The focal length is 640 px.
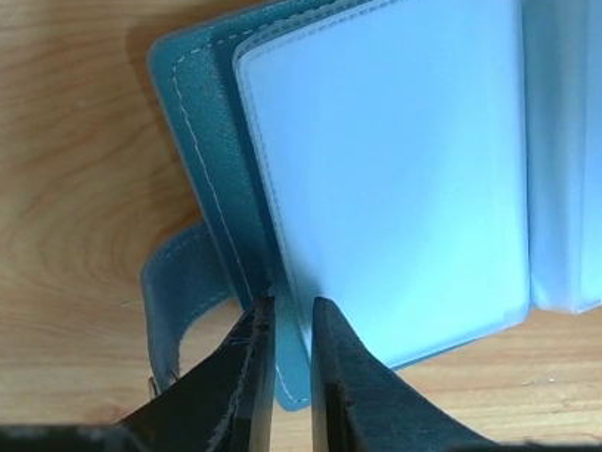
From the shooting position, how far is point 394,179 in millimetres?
138

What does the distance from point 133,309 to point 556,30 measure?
0.353ft

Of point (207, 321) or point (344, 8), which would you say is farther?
point (207, 321)

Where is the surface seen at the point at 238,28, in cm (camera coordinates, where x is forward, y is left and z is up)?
(11.7, 1.1, 3.6)

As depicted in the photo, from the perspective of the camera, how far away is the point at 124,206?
0.130 metres

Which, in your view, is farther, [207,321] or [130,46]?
[207,321]

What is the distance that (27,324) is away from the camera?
0.136 metres

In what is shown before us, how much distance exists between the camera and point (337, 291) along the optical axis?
14.8cm

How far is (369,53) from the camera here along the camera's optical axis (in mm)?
122

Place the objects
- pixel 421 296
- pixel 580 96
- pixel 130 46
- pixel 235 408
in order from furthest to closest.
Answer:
pixel 421 296 > pixel 580 96 > pixel 130 46 > pixel 235 408

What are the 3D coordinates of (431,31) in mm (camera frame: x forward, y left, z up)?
(125, -25, 38)

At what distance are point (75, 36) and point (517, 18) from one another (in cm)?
8.6

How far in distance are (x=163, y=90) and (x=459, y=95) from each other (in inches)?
2.40

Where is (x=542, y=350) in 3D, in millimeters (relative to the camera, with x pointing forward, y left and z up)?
(196, -74, -38)

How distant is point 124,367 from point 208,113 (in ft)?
0.215

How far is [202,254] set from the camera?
139 millimetres

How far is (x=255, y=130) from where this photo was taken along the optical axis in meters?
0.120

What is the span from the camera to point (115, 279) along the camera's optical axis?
137mm

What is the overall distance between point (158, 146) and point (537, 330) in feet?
0.417

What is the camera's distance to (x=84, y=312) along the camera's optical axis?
0.139 metres

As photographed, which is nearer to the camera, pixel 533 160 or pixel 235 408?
pixel 235 408

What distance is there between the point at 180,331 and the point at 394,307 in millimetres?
52

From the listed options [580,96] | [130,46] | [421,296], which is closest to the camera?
[130,46]
